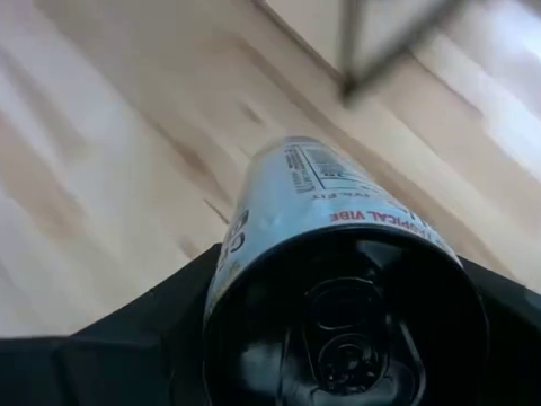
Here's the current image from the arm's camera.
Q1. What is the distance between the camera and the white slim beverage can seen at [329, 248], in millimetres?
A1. Close to 67 millimetres.

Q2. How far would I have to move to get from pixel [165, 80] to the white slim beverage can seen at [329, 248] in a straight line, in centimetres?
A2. The distance is about 33.9 centimetres.

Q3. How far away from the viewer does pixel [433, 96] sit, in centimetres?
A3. Pixel [433, 96] sits about 32.0 centimetres away.

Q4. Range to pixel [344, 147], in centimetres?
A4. About 32.4 centimetres.

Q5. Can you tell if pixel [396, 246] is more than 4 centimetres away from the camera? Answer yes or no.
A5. Yes

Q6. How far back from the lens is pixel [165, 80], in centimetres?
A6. It's roughly 36.1 centimetres from the lens.

